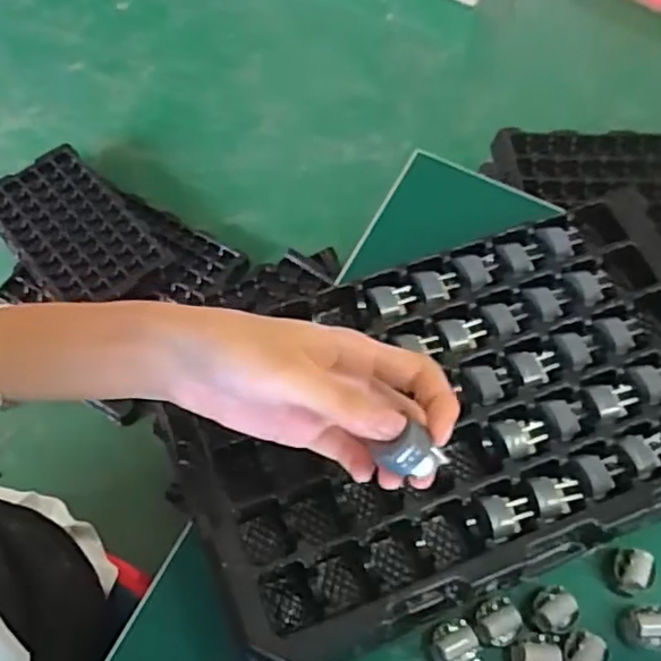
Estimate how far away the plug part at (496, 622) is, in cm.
40.7
